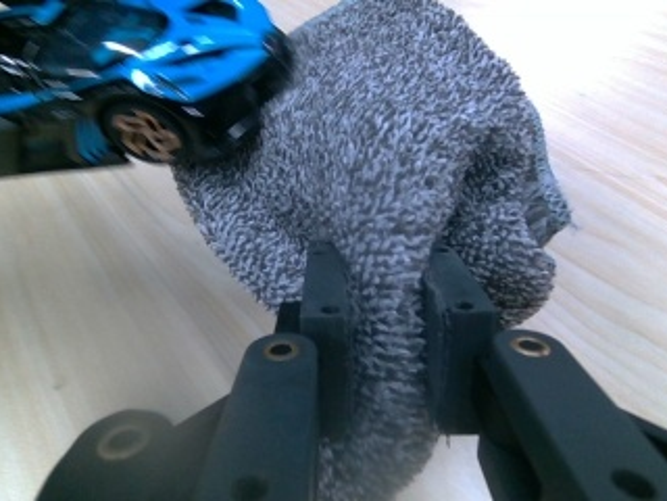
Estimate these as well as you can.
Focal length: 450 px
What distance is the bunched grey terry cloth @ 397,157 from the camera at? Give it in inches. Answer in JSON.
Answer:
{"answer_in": 3.6}
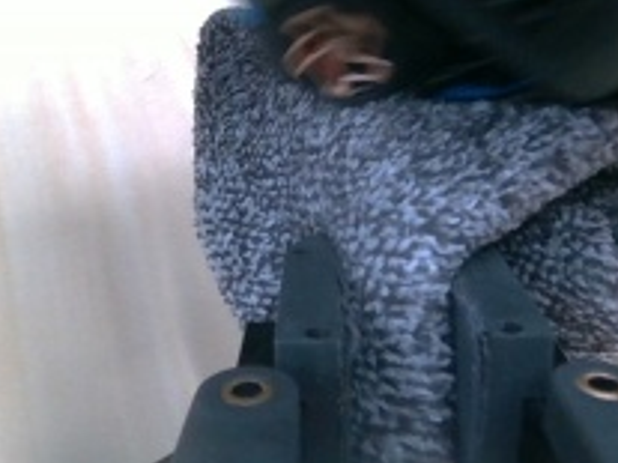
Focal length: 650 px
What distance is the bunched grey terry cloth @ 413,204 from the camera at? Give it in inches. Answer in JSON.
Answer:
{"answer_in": 3.5}
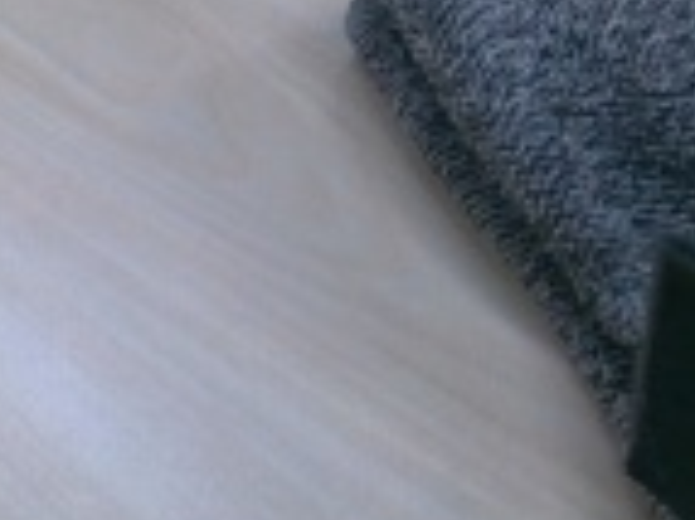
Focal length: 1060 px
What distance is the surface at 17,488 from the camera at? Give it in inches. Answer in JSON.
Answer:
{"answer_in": 7.0}
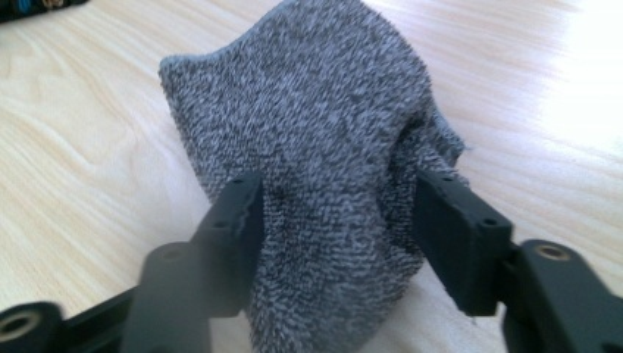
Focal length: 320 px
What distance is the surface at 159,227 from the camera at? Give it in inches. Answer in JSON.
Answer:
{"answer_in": 5.6}
